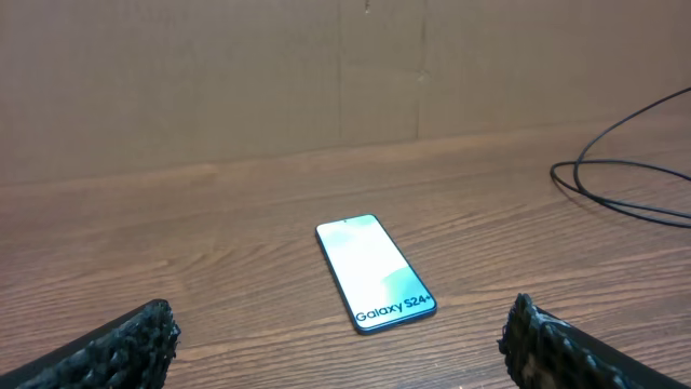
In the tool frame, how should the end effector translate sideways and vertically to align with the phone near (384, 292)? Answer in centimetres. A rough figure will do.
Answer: 4 cm to the right / 15 cm down
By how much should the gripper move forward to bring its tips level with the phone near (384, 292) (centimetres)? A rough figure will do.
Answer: Around 18 cm
